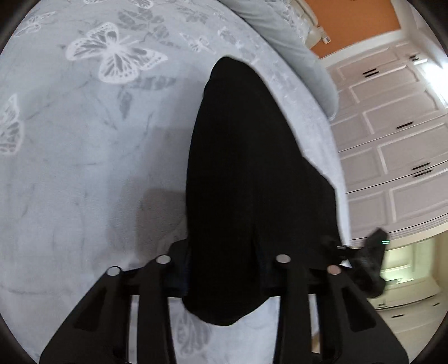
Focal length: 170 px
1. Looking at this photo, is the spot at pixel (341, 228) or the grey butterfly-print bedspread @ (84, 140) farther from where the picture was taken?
The more distant is the spot at pixel (341, 228).
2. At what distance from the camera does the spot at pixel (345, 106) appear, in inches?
54.6 inches from the camera.
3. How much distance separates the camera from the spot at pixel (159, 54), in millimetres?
Its depth is about 153 millimetres.
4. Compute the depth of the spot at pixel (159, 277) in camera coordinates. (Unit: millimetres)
It's 63 millimetres away.
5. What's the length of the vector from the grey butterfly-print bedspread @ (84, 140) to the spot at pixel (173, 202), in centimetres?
I'd say 8.6 centimetres.
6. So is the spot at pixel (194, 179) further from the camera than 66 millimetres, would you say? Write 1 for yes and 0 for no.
1
